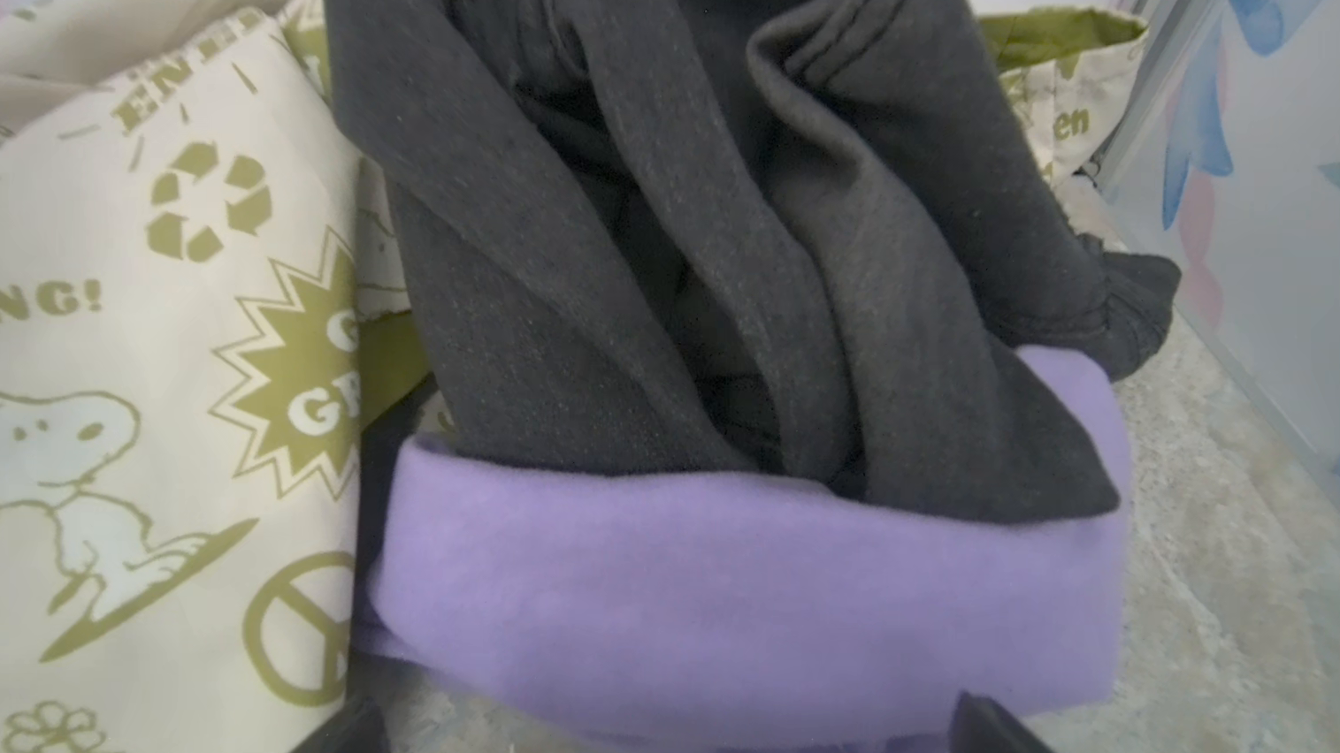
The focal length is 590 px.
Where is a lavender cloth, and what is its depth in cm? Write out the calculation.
Pixel: (740, 587)
Endpoints: (482, 694), (1124, 595)
Size in pixels = √((1124 - 482)² + (694 - 595)²) = 650 px
Physical size ≈ 14.7 cm
Depth = focal length · physical size / size in pixels = 590 · 14.7 / 650 = 13.3 cm
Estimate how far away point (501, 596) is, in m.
0.132
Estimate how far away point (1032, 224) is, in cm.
15.5
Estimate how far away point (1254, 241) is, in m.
0.320
